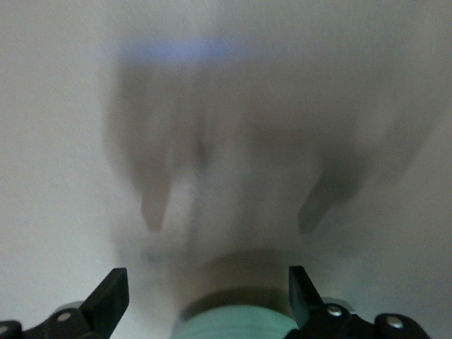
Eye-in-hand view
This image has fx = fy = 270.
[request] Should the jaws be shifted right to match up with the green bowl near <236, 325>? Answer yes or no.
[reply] Yes.
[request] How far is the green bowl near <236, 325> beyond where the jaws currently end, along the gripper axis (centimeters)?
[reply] 0.9 centimeters.
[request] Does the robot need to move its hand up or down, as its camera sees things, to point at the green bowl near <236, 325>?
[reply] Down.
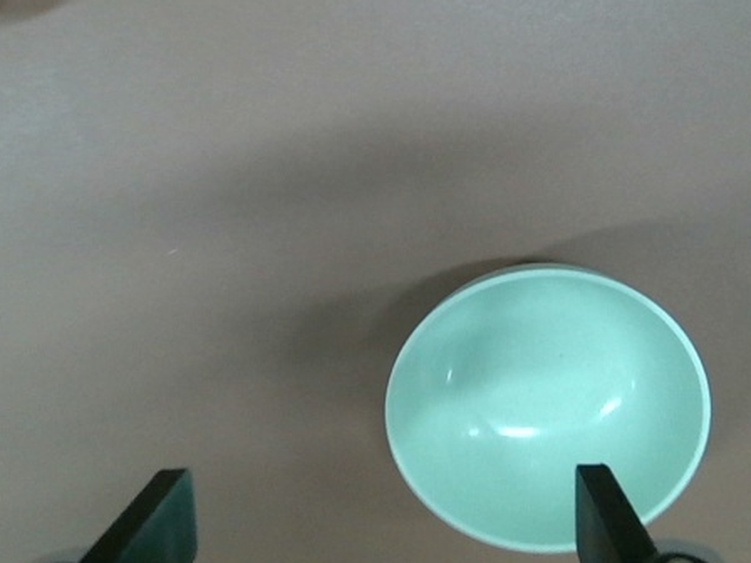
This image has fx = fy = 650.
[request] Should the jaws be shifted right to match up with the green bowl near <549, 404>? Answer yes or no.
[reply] Yes.
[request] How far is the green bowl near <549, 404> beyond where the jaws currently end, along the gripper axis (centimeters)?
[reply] 15.7 centimeters.
